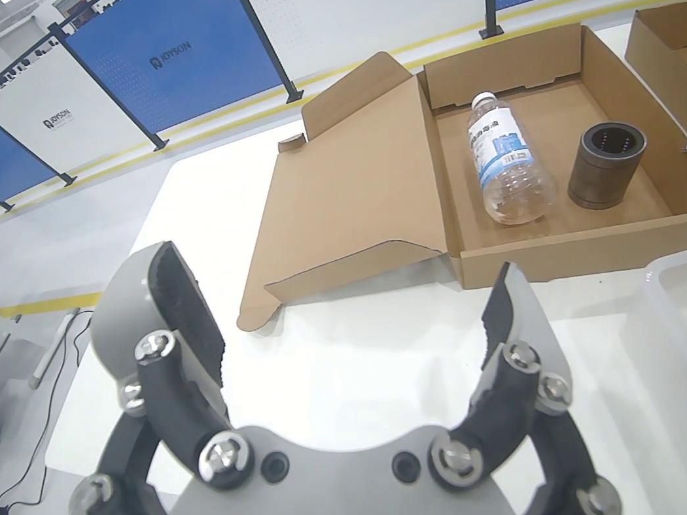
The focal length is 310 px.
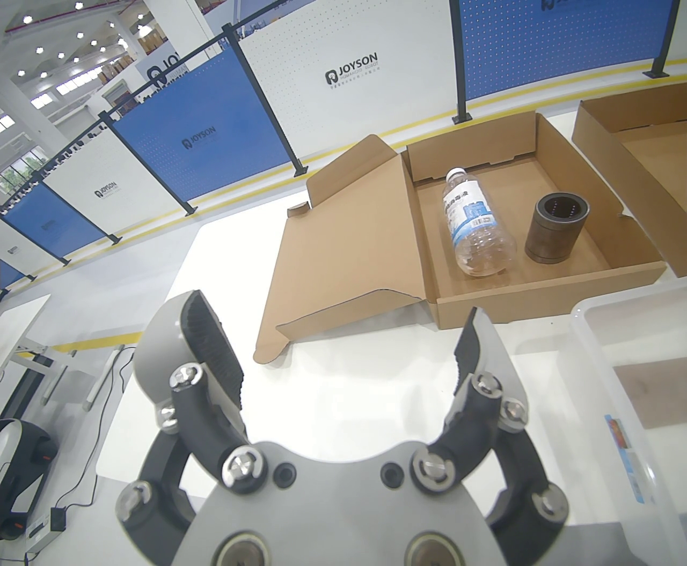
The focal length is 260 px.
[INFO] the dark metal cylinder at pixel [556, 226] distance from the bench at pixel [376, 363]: 25.1 cm.
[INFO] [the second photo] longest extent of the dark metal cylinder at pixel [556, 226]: 8.3 cm.
